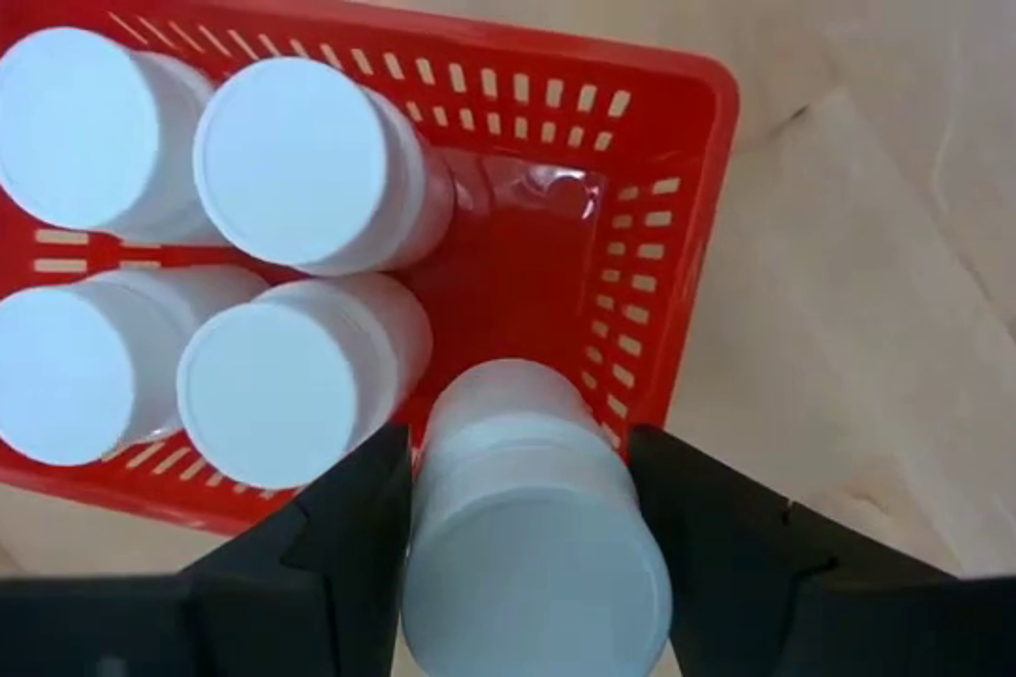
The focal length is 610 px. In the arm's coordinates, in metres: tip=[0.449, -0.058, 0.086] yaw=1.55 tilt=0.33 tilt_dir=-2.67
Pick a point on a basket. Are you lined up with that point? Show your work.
Basket: pixel (668, 224)
Where the gripper would land: (522, 450)
Gap right in the picture ≈ 0.028 m
Gap up in the picture ≈ 0.043 m
Picture right, in the arm's axes = (cos(yaw), sin(yaw)) = (cos(1.55), sin(1.55)) = (0.021, 1.000)
Picture up, in the arm's axes = (-sin(yaw), cos(yaw)) = (-1.000, 0.021)
Move = gap right × picture right + gap up × picture up = 0.028 × (0.021, 1.000) + 0.043 × (-1.000, 0.021) = (-0.042, 0.029) m
Goal = tip + move = (0.449, -0.058) + (-0.042, 0.029) = (0.407, -0.029) m
Length of the move = √((-0.042)² + 0.029²) = 0.051 m
Lined up (within 0.02 m)? 0.051 ≥ 0.02, so no
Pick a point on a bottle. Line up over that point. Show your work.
Bottle: pixel (531, 536)
Where the gripper would land: (522, 450)
Gap right in the picture ≈ 0.004 m
Gap up in the picture ≈ -0.003 m
Picture right, in the arm's axes = (cos(yaw), sin(yaw)) = (cos(1.55), sin(1.55)) = (0.021, 1.000)
Picture up, in the arm's axes = (-sin(yaw), cos(yaw)) = (-1.000, 0.021)
Move = gap right × picture right + gap up × picture up = 0.004 × (0.021, 1.000) + (-0.003) × (-1.000, 0.021) = (0.003, 0.004) m
Goal = tip + move = (0.449, -0.058) + (0.003, 0.004) = (0.452, -0.054) m
Length of the move = √(0.003² + 0.004²) = 0.005 m
Already lined up (within 0.02 m)? 0.005 < 0.02, so yes
